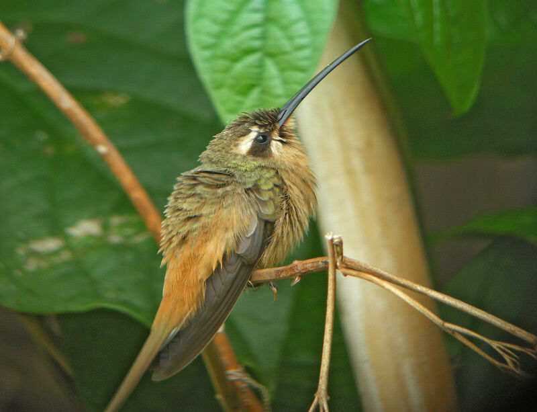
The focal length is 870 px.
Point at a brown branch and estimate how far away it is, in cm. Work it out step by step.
Location: (328, 327)
Opposite edges: (320, 410), (335, 236)
Span in pixels = √((335 - 320)² + (410 - 236)²) = 175 px
Actual span ≈ 3.5 cm
Depth = focal length · actual span / span in pixels = 870 · 3.5 / 175 = 17.4 cm
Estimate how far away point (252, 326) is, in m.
0.25
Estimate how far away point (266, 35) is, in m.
0.20
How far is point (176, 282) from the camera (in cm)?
19.6
